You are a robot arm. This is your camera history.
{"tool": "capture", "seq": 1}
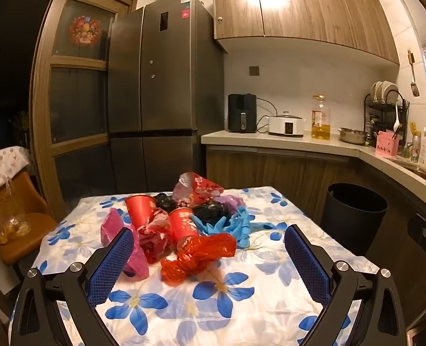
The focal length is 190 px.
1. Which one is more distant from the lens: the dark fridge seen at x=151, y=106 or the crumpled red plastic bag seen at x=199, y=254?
dark fridge
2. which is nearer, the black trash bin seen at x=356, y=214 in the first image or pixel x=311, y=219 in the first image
black trash bin seen at x=356, y=214 in the first image
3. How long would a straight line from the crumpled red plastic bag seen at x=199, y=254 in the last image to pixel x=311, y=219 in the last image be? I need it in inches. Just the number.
41.2
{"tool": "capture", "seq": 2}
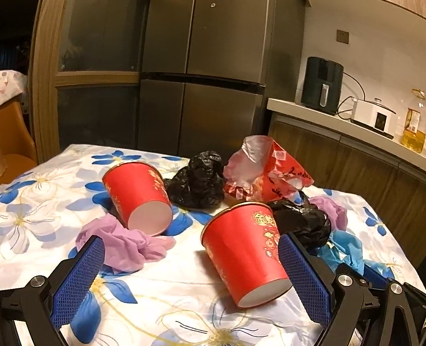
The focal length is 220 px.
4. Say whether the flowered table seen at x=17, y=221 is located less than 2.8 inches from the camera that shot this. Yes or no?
No
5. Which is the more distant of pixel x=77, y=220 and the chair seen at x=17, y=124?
chair seen at x=17, y=124
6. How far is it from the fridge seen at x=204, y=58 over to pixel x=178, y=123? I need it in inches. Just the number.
13.3
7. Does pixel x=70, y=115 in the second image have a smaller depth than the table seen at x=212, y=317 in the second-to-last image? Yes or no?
No
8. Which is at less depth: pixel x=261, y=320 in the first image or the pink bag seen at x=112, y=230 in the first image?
pixel x=261, y=320 in the first image
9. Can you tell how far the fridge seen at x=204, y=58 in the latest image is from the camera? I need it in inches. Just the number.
33.0
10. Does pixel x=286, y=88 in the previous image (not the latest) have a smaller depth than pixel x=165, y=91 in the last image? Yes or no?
No
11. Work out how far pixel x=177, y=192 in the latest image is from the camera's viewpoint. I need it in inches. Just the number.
11.4
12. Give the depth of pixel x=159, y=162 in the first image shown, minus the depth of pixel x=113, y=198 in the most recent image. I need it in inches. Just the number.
35.3
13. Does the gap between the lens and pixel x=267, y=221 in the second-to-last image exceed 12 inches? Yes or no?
Yes
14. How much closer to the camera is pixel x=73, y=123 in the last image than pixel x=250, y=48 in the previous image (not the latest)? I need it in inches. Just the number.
13.8
